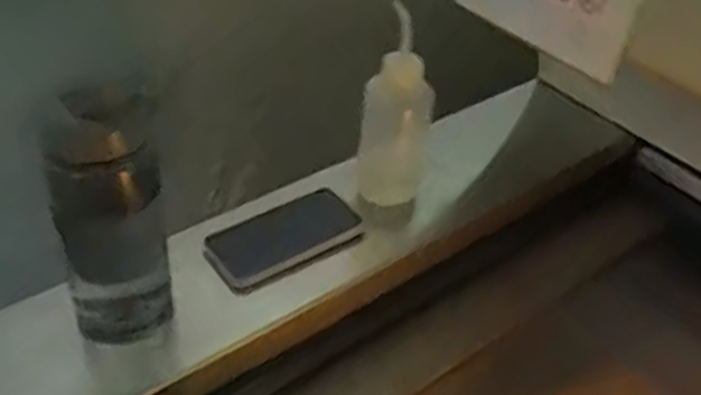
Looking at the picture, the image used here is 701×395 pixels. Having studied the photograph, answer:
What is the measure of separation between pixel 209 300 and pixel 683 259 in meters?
0.646

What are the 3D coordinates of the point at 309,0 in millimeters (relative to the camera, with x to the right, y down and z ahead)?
(-43, -209, 805)

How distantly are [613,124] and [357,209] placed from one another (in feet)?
1.216

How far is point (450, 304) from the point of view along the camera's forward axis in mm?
860

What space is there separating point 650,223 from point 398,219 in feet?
1.238

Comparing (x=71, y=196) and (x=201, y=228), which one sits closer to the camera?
(x=71, y=196)

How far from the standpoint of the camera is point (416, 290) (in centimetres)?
86.6

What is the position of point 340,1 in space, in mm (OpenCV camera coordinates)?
(-10, -212, 822)

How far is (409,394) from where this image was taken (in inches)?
30.43

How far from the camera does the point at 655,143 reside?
3.215 ft

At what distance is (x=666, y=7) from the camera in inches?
27.26

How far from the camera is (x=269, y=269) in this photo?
76.3cm

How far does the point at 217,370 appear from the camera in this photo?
26.85 inches

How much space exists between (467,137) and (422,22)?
7.68 inches

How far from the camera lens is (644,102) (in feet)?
3.136

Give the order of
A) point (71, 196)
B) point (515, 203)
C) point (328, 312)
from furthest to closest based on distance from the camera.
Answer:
point (515, 203)
point (328, 312)
point (71, 196)

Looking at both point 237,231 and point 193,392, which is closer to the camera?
point 193,392

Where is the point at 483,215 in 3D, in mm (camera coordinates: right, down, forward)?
(151, 20, 864)

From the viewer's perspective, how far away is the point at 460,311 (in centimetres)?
85.5

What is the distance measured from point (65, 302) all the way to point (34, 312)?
2.8cm

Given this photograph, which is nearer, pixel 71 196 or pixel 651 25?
pixel 71 196

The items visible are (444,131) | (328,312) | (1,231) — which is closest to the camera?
(328,312)

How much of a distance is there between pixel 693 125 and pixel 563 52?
0.976 ft
